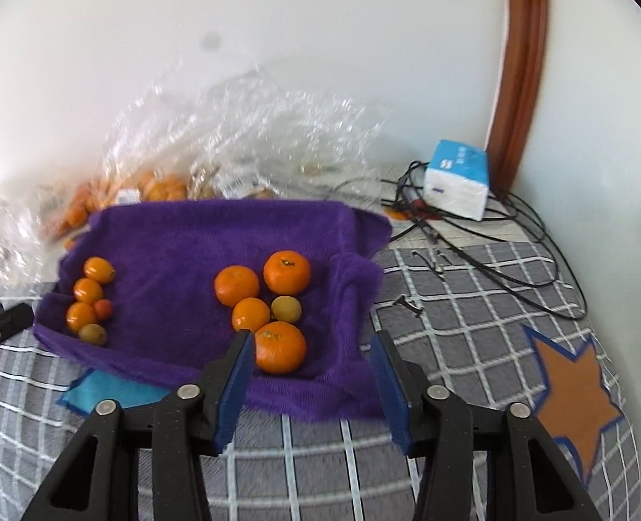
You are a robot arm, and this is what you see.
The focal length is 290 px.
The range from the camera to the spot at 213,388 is 75 millimetres.
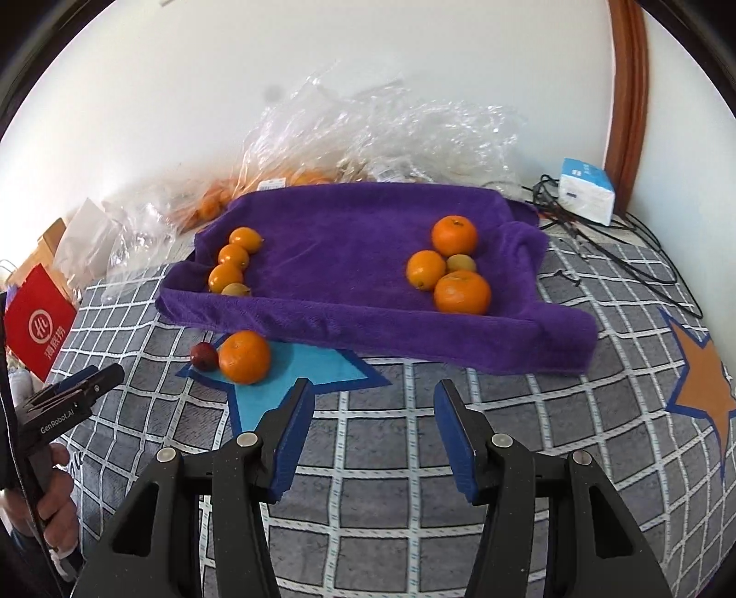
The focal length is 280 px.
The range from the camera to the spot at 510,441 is 72 millimetres.
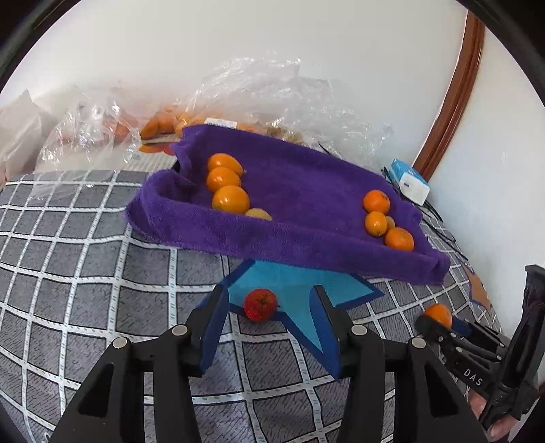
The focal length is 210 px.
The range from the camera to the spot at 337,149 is 357 millimetres.
